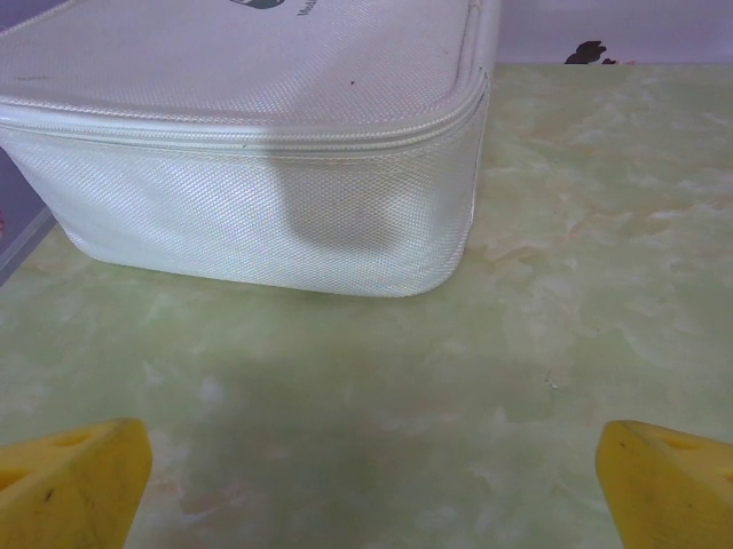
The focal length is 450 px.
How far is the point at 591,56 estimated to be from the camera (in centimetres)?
39.2

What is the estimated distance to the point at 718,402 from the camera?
0.17 meters

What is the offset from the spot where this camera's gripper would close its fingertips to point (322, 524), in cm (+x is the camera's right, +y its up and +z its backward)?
(-1.6, -5.4, -5.4)

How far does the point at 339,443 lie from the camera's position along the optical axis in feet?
0.55

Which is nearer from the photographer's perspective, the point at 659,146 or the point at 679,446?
the point at 679,446

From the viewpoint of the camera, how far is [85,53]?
19.6 cm

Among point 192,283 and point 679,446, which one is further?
point 192,283

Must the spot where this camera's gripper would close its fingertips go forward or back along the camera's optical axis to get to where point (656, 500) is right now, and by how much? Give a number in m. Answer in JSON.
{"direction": "back", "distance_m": 0.019}

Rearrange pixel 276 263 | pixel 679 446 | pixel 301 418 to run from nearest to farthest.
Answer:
pixel 679 446, pixel 301 418, pixel 276 263

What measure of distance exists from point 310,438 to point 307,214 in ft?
0.28

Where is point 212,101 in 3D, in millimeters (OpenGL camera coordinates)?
(-56, 63, -163)

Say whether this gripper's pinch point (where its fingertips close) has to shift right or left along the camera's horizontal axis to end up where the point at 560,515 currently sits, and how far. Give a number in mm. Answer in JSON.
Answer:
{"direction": "right", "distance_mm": 63}

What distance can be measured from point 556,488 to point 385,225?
0.11 metres

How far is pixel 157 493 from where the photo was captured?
0.16 meters

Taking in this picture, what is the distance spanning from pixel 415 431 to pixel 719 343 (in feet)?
0.44

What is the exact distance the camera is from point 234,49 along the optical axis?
0.19 m

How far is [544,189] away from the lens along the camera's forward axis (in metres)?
0.26

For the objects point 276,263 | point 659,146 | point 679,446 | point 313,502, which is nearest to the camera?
point 679,446

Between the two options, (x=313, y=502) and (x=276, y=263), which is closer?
(x=313, y=502)

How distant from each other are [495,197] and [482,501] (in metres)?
0.17

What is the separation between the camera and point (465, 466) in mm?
159

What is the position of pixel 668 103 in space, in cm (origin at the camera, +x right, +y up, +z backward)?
(21.4, 12.1, -31.6)

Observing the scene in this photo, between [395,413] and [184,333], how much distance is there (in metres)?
0.10

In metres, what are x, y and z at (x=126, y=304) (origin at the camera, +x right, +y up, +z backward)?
(-0.117, -0.015, -0.218)

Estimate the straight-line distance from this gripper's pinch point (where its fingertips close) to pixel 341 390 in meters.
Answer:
0.09

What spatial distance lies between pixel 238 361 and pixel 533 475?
0.12 metres

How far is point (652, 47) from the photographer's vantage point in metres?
0.38
